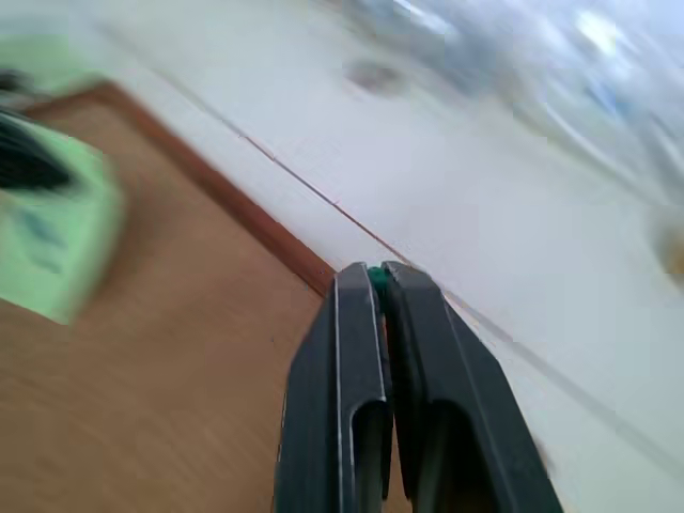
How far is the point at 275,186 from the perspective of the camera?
0.302 m

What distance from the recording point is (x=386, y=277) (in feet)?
0.286

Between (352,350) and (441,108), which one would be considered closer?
(352,350)

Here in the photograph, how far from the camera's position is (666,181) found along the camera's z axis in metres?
0.346

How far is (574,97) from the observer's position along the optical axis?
0.369m

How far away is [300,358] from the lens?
0.066 metres

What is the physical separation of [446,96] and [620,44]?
14.5cm

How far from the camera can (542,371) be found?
0.241 meters

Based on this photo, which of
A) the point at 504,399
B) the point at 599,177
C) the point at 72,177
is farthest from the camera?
the point at 599,177

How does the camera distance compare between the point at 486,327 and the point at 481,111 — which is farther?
the point at 481,111

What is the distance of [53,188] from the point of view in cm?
18.3

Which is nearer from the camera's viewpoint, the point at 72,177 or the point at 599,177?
the point at 72,177

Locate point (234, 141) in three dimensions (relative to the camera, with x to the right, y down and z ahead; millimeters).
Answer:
(-79, -90, 327)

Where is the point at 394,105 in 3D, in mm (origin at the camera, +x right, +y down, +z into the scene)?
(55, -139, 386)

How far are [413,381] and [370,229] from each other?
22.8cm

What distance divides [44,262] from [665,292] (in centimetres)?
38.5

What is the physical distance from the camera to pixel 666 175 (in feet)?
1.133

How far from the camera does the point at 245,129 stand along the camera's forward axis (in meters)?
0.337

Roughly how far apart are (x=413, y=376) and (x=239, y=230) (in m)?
0.216

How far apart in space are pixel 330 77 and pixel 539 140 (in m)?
0.204

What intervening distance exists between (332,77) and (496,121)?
6.33 inches

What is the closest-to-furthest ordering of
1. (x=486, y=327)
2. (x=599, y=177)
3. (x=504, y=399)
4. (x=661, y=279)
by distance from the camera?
(x=504, y=399) → (x=486, y=327) → (x=661, y=279) → (x=599, y=177)

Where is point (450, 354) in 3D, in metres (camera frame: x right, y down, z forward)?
(0.018, 0.015, 0.064)
